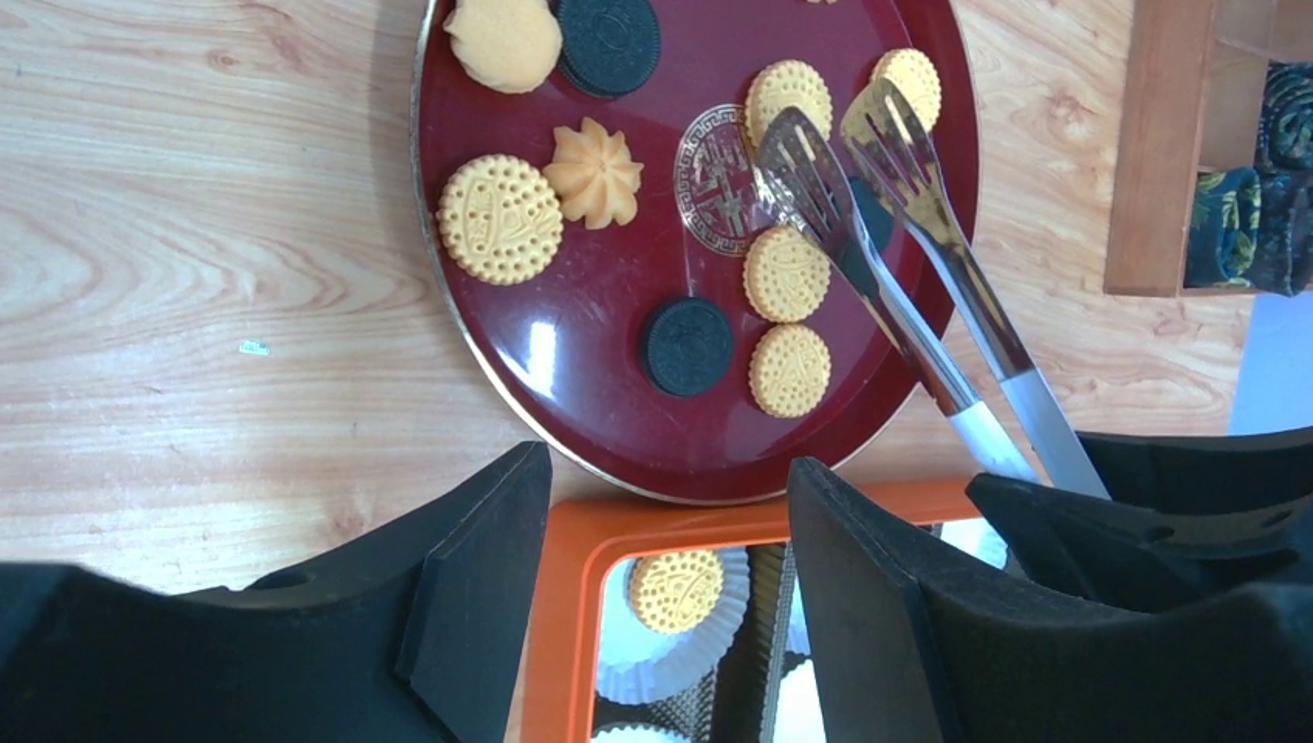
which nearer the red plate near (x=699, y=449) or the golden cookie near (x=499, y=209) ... golden cookie
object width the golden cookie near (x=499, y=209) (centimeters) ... 4.7
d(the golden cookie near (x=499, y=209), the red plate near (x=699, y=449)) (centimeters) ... 14.8
